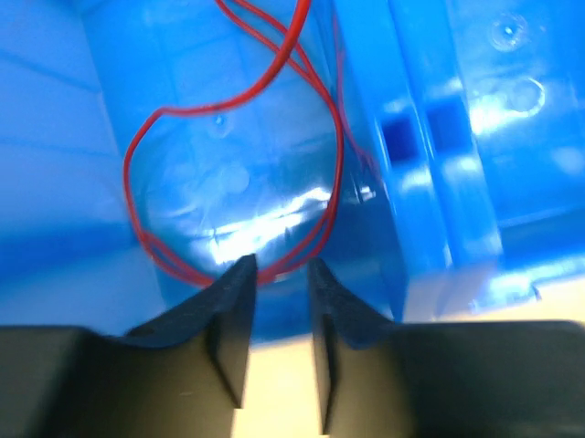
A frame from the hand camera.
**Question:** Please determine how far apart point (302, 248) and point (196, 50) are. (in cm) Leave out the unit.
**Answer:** 12.3

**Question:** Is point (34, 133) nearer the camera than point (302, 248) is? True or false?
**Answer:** True

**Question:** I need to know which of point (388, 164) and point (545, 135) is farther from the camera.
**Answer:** point (545, 135)

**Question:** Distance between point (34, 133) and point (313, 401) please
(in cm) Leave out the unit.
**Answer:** 19.4

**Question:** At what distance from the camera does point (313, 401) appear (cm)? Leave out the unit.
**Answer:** 20.7

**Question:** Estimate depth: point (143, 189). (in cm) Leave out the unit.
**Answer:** 20.3

